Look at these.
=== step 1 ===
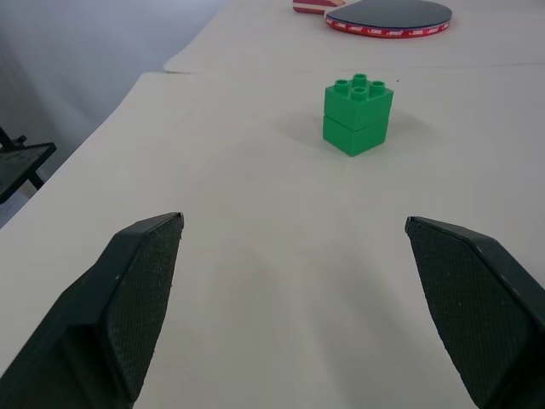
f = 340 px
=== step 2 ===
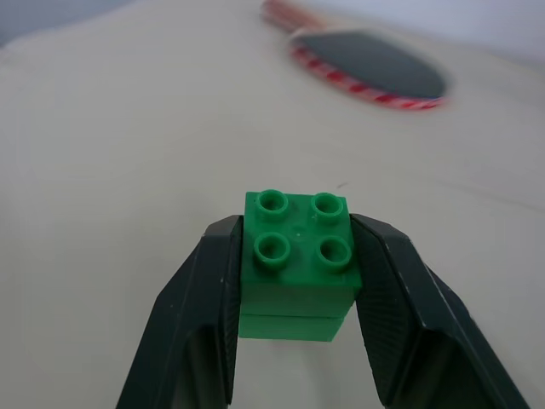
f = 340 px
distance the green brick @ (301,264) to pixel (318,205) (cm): 2
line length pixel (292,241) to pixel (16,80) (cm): 24
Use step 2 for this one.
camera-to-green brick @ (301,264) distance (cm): 8
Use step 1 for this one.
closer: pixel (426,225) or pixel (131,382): pixel (131,382)
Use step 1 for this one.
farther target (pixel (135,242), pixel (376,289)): pixel (376,289)
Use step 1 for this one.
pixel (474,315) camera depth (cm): 7
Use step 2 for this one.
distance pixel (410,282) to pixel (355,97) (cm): 26
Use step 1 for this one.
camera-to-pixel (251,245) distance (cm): 16
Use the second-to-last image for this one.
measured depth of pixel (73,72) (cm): 82
